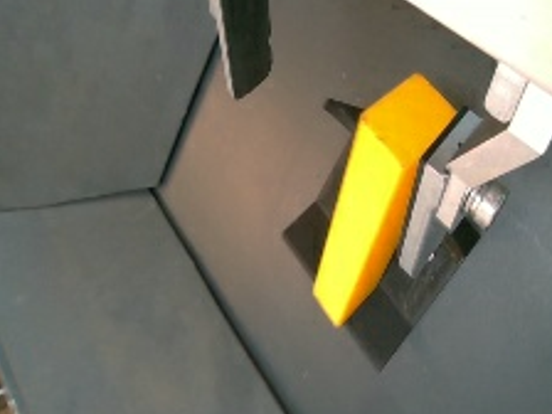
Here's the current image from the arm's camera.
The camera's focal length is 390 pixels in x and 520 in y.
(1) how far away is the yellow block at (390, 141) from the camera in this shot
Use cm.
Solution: 18.8 cm.
